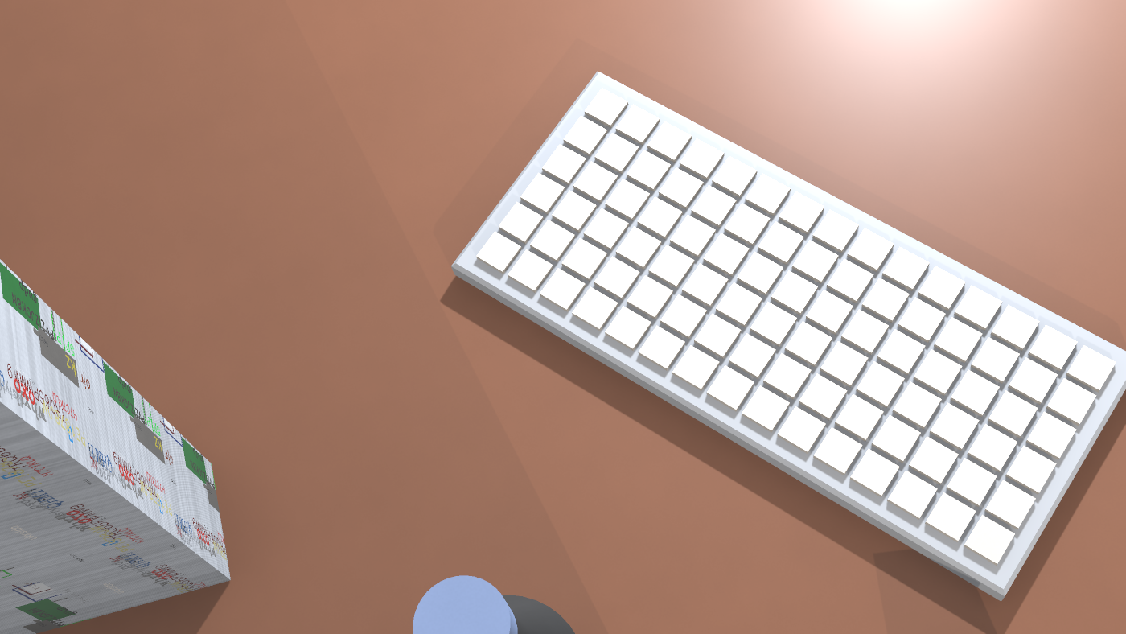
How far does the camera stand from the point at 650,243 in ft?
2.46

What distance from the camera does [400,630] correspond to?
70.5 centimetres

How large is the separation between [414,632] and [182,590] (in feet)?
0.93

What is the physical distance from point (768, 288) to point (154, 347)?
1.006 feet

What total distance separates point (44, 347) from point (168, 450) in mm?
133

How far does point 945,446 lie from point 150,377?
38.5 cm

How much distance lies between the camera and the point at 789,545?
2.301 ft

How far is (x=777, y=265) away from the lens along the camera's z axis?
737 mm

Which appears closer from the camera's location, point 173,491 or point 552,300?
point 173,491

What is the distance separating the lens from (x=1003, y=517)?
67.9 centimetres

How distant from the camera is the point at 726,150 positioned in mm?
767

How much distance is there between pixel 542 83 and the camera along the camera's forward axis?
0.81 metres

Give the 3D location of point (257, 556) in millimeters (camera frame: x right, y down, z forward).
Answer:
(-143, 112, 725)

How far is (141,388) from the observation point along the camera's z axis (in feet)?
2.51

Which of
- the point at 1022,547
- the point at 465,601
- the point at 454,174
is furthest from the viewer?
the point at 454,174

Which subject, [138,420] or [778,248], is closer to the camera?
[138,420]

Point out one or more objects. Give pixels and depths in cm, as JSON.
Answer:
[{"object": "keyboard", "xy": [802, 329], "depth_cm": 72.3}]

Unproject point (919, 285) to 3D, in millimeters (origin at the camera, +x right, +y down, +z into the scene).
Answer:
(168, -15, 729)
